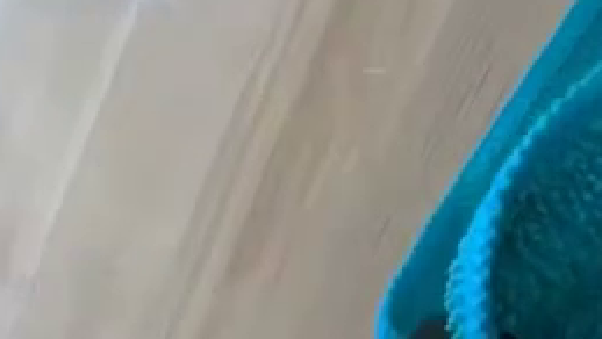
the point at 528,323 vs the point at 398,152 nearer	The point at 528,323.
camera-to-point at 326,133 distance	7 in.
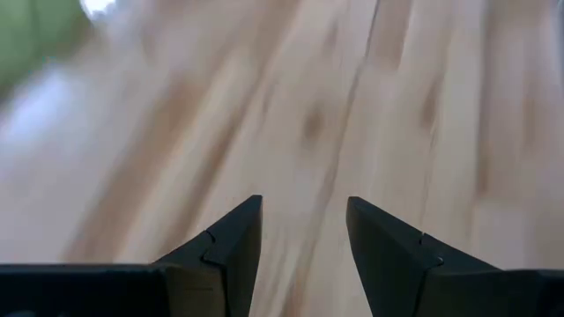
the point at 427,261 vs the point at 302,291 nearer	The point at 427,261.
camera-to-point at 266,202 distance	9 in.
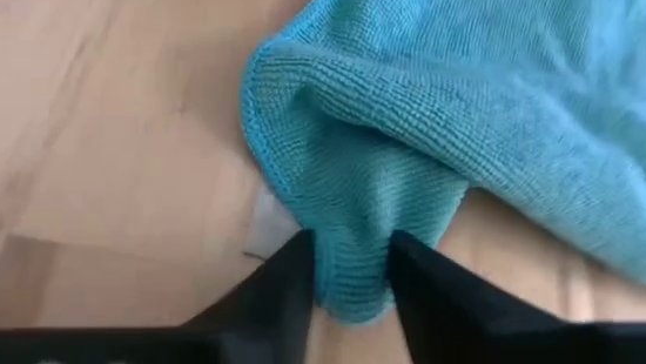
the point at 476,60 vs the point at 253,174 nearer	The point at 253,174.
camera-to-point at 421,224 distance	4 in.
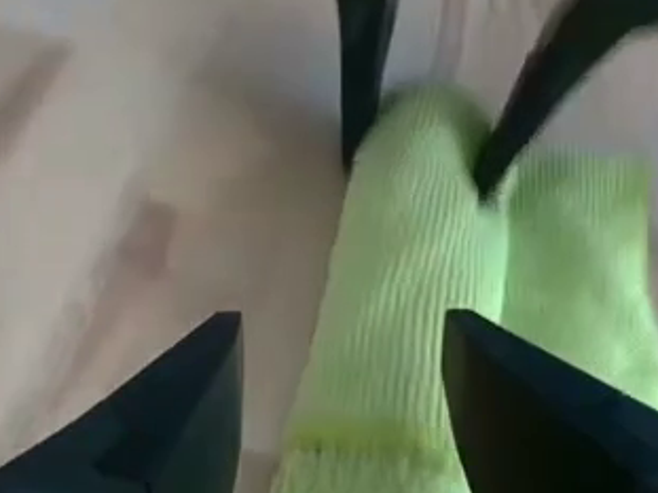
the point at 320,252 vs the point at 104,373 nearer	The point at 104,373.
camera-to-point at 252,163 distance	8 in.
